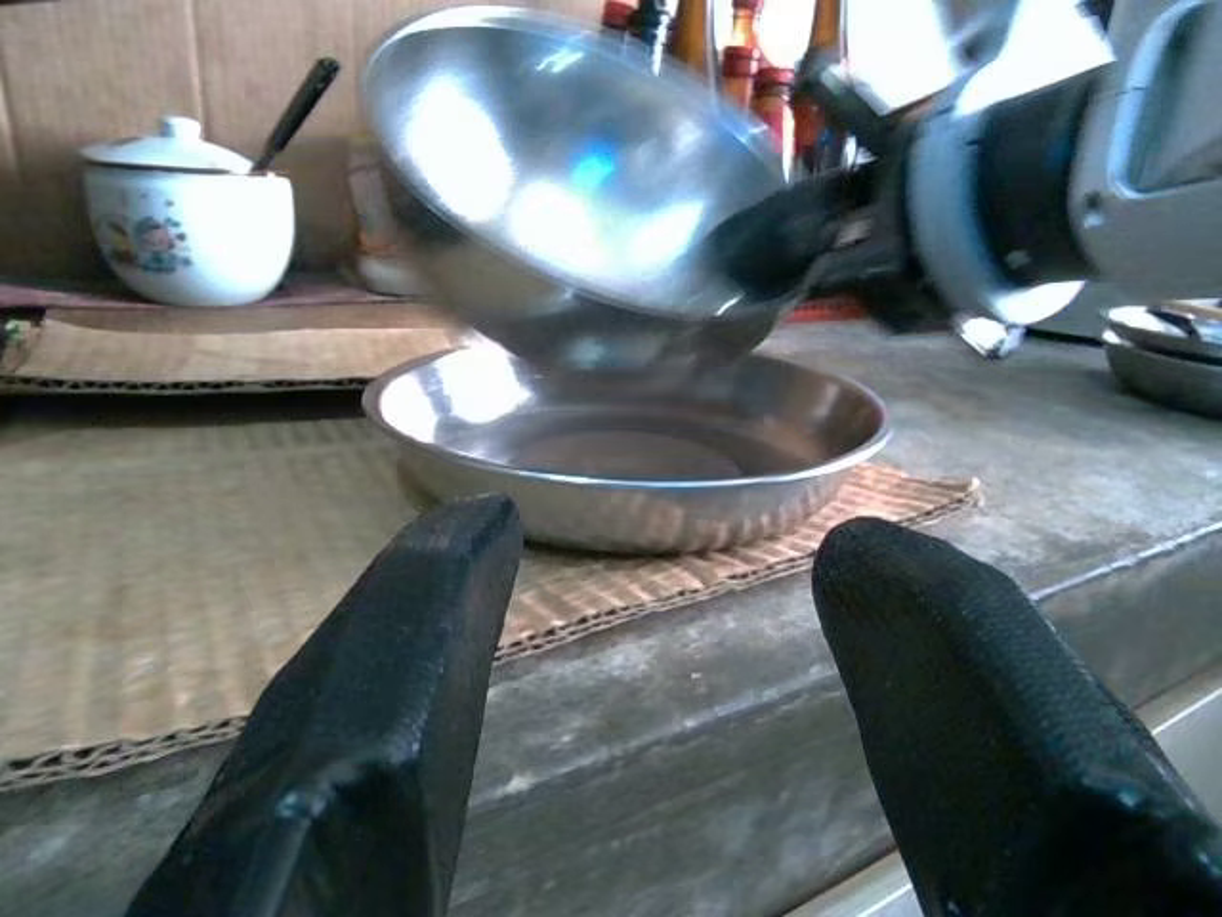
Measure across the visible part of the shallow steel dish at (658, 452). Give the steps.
Physical span ≈ 12.2 cm
Edge pixels: (402, 444), (864, 460)
Apparent span = √((864 - 402)² + (460 - 444)²) = 462 px
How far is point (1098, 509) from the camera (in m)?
0.28
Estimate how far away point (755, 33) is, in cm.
62.3
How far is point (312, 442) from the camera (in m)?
0.28
